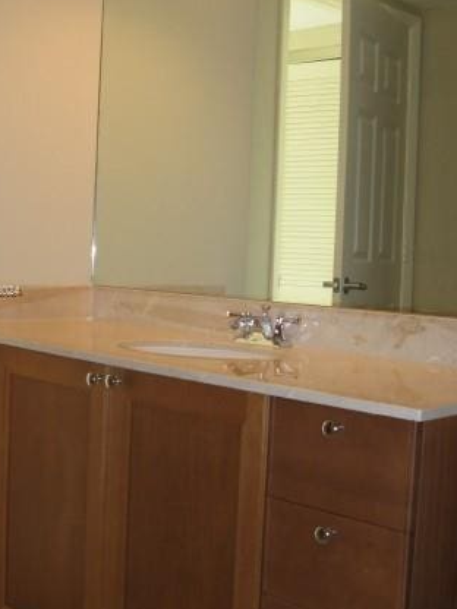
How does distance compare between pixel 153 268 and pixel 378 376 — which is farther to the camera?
pixel 153 268

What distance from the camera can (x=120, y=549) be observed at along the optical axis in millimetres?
1781

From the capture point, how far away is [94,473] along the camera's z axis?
72.5 inches

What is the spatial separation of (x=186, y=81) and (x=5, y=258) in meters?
0.72

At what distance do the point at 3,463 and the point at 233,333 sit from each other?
654mm

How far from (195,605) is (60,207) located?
4.34ft

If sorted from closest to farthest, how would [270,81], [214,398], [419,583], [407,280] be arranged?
[419,583] < [214,398] < [407,280] < [270,81]

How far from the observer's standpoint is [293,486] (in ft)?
4.79

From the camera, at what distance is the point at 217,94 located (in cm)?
246

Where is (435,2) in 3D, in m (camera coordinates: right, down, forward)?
(0.44, -0.64, 1.87)

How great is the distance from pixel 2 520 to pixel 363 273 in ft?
3.41

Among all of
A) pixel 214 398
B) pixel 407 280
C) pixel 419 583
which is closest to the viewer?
pixel 419 583

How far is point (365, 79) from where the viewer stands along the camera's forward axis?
79.8 inches

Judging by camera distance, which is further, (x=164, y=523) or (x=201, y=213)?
(x=201, y=213)

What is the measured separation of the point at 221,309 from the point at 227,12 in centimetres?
83

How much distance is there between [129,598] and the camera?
69.5 inches

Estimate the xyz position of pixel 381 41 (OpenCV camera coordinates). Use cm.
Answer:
(34, -59, 198)

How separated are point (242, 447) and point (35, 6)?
4.98 feet

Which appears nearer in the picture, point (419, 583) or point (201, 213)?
point (419, 583)

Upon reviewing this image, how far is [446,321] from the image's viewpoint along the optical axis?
1862 millimetres

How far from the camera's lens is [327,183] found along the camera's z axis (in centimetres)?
214

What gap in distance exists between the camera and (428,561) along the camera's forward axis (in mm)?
1352

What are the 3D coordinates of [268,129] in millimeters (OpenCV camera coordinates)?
(105, -459, 2306)
